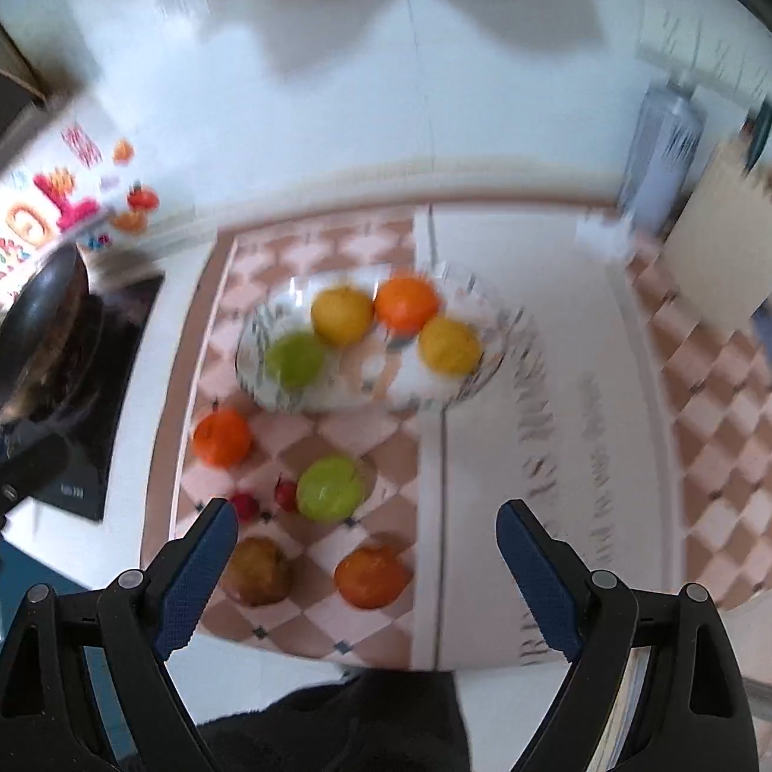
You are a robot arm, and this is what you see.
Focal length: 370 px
If this image were rotated a full 360 degrees, on which side of the green apple at (330,492) would the yellow fruit at (449,347) be, left or right? right
If you packed items into a bag while scanning the picture left to right, would the yellow fruit at (449,347) go in after the green apple at (330,492)? yes
